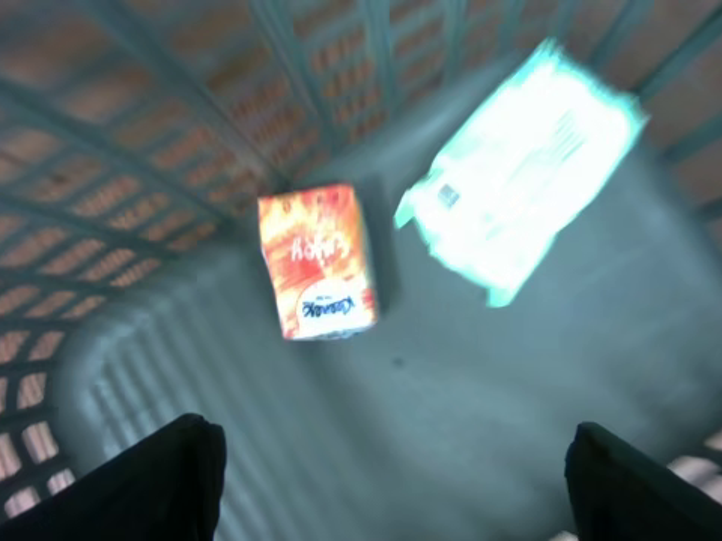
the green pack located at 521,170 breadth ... 7.5 centimetres.
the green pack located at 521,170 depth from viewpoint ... 25.3 centimetres.
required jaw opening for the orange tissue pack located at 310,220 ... 5.1 centimetres.
